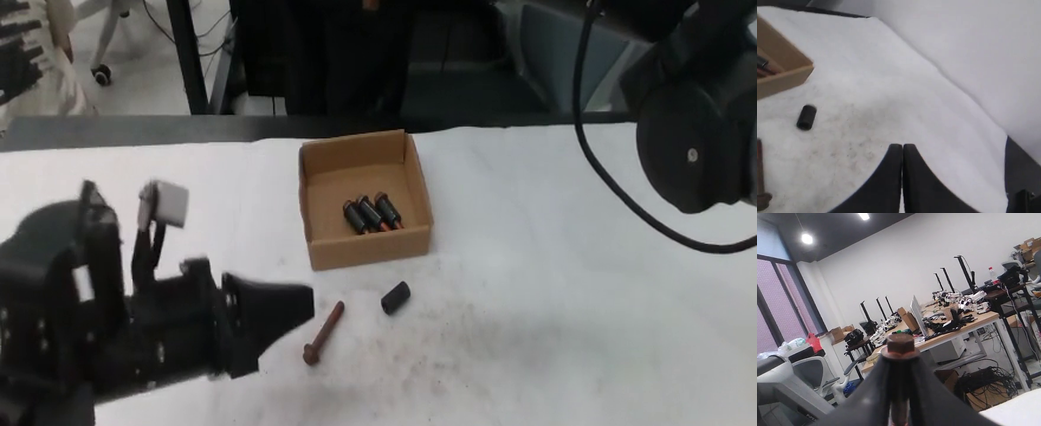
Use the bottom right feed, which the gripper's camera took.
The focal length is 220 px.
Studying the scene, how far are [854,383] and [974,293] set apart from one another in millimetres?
1735

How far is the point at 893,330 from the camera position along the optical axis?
3.037 m

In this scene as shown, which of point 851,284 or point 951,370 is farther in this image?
point 851,284

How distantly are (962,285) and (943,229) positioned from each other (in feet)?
4.207

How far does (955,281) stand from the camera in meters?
4.732

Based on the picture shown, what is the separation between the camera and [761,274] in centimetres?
372.5

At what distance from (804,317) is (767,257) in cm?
129.1

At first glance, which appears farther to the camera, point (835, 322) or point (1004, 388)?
point (835, 322)

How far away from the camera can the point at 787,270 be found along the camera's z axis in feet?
14.901

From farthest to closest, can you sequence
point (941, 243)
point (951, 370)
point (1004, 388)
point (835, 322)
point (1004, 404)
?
point (835, 322), point (941, 243), point (951, 370), point (1004, 388), point (1004, 404)

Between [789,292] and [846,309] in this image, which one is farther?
[846,309]

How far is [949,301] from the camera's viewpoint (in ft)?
9.770

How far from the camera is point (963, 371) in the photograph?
2702mm

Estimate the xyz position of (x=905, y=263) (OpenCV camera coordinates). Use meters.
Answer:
(0.135, -1.038, 4.921)

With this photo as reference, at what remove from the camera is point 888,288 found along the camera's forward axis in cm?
505.3

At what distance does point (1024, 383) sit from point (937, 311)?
1390mm

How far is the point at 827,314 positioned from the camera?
5050 millimetres

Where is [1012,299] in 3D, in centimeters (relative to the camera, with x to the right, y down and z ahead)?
(98.6, -8.9, 190.6)

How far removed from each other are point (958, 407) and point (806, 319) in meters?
4.783

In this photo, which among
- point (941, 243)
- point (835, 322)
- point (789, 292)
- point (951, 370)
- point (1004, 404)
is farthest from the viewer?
point (835, 322)

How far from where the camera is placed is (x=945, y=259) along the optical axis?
15.519 feet

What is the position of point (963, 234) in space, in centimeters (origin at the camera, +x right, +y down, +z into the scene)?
(134.9, -156.8, 458.7)

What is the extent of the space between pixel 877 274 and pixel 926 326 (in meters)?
3.047
